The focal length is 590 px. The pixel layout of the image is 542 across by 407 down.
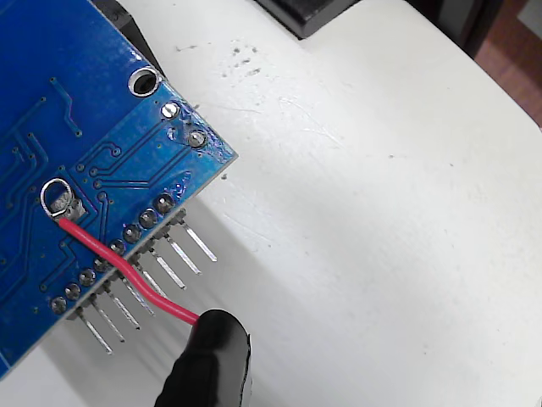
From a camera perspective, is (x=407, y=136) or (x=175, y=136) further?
(x=407, y=136)

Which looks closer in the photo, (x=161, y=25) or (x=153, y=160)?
(x=153, y=160)

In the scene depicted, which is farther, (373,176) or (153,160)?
(373,176)

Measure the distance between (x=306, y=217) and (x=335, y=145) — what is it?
0.029 meters

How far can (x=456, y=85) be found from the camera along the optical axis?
219mm

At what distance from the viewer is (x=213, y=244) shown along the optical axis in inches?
8.16

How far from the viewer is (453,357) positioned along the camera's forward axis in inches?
7.75

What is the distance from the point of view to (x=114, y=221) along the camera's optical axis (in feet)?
0.437

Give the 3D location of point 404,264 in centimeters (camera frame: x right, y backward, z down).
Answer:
(4.2, -20.5, 2.1)

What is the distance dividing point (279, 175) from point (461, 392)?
10.4cm

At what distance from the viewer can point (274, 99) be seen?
21.9cm

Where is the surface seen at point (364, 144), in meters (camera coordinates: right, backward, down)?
(0.029, -0.214, -0.023)

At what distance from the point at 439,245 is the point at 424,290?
17mm

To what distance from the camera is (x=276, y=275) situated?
0.204 meters

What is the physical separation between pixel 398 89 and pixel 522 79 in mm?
370

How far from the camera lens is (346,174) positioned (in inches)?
8.35

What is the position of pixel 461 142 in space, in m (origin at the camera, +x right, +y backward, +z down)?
(0.067, -0.214, -0.024)

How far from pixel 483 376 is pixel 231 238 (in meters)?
0.106

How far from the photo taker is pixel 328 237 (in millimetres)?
207

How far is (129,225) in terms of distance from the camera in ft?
0.432
